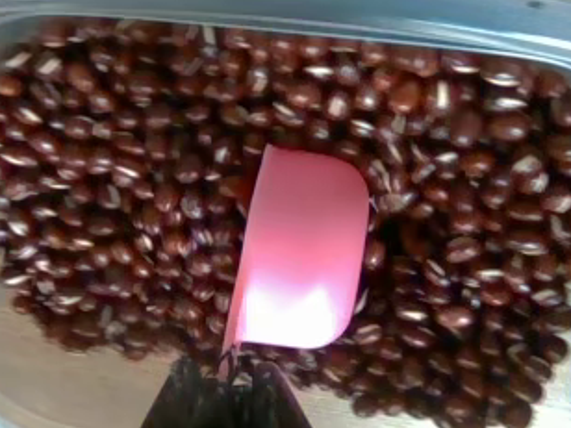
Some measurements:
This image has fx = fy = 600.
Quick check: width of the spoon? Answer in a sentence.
The real width of the spoon is roughly 2.6 cm.
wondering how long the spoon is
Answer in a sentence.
The longest side of the spoon is approximately 4.2 cm.
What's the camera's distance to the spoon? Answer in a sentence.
In this image, the depth of the spoon is roughly 12.5 cm.
